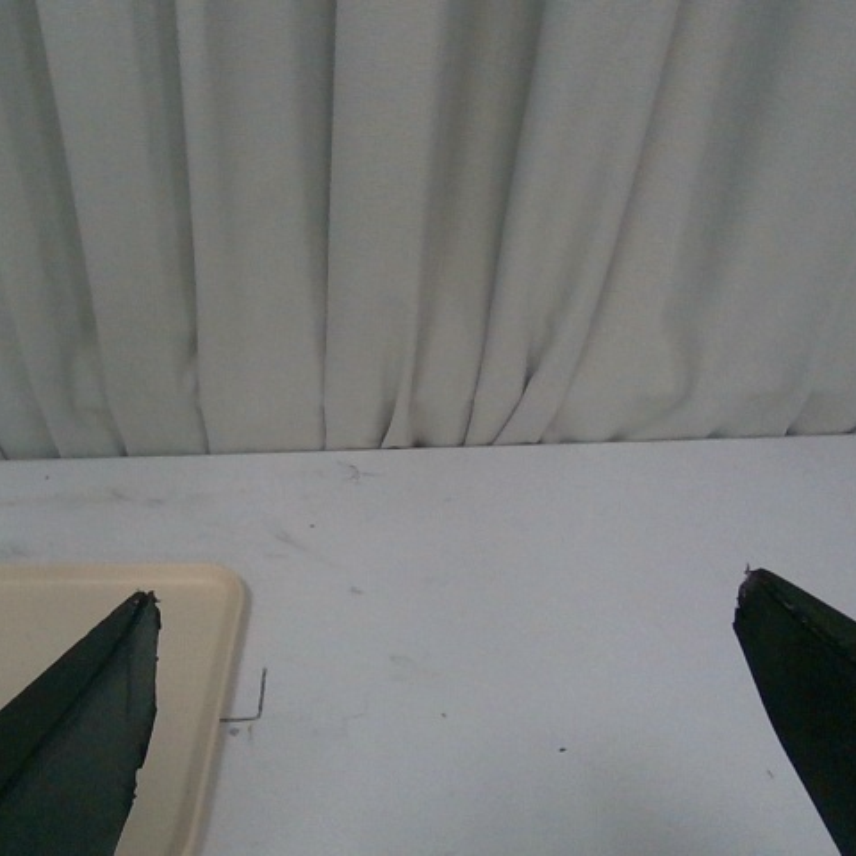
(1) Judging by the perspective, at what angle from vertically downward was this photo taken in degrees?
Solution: 60 deg.
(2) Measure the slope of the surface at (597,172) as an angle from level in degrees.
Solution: 83 deg.
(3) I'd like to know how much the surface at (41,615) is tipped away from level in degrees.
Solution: 1 deg.
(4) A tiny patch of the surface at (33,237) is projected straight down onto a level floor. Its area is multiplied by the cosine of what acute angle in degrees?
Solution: 84 deg.
